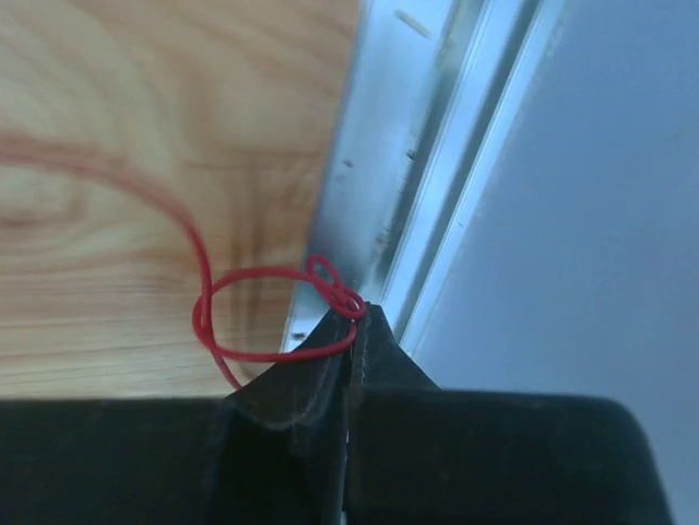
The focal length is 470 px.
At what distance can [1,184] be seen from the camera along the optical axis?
0.081 metres

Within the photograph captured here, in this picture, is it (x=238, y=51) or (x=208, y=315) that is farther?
(x=208, y=315)

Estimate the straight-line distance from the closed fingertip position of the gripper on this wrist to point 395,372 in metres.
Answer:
0.060

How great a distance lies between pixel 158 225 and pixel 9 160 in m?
0.026

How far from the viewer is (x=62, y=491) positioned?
3.1 centimetres

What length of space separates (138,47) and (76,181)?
0.026 m

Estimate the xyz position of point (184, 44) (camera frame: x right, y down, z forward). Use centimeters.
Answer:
(-2.7, -3.6, 7.7)

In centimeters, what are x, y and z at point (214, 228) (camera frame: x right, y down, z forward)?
(-2.8, -0.7, 9.9)

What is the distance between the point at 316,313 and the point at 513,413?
0.317 feet

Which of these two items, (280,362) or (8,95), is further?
(280,362)

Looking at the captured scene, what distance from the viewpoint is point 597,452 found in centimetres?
3.0

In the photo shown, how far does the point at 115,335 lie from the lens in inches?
4.23

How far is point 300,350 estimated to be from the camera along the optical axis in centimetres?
10.4

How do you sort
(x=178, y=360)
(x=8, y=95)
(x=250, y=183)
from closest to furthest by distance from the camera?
(x=8, y=95) < (x=250, y=183) < (x=178, y=360)

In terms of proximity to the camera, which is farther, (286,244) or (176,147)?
(286,244)

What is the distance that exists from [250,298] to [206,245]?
0.060 ft

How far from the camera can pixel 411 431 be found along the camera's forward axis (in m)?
0.032

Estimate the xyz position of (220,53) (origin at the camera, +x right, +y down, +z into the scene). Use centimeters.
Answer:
(-2.2, -3.5, 7.9)

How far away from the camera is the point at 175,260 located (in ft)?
0.330

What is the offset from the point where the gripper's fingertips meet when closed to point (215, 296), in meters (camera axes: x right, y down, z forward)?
(-0.031, -0.009, -0.040)

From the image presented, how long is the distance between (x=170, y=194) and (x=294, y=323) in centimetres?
4.7

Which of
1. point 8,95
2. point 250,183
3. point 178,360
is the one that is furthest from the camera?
point 178,360

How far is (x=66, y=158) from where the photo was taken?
0.269 ft

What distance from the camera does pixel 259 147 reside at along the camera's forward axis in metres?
0.091
